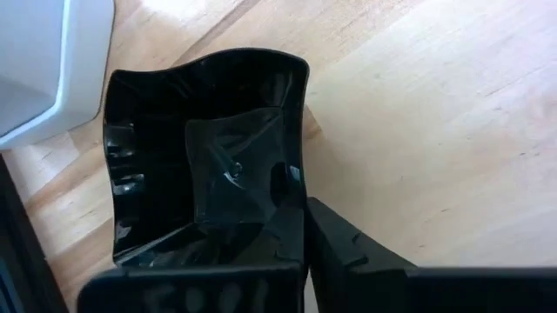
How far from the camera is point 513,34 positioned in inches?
3.83

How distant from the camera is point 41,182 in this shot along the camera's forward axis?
0.609 feet

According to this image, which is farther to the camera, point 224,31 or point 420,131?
point 224,31

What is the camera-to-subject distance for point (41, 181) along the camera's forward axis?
0.609 feet

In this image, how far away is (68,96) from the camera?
14.8 centimetres

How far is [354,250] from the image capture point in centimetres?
6.5

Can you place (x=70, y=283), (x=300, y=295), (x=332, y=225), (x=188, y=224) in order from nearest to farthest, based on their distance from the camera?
(x=300, y=295)
(x=332, y=225)
(x=188, y=224)
(x=70, y=283)

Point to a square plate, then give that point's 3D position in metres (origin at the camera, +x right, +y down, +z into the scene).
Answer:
[200, 156], at (-0.038, -0.001, 0.132)

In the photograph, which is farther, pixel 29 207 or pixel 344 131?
pixel 29 207

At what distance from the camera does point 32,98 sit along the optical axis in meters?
0.139

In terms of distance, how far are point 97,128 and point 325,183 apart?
0.139 m

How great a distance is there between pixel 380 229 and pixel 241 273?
9.5 cm

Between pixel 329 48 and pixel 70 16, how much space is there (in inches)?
5.10

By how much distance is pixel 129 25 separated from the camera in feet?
0.501

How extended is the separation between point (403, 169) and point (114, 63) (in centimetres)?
16.2

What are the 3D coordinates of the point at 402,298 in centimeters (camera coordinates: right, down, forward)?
(1.7, 1.9, 3.8)

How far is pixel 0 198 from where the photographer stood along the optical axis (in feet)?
0.623

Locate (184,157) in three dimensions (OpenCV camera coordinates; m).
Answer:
(-0.045, -0.001, 0.133)
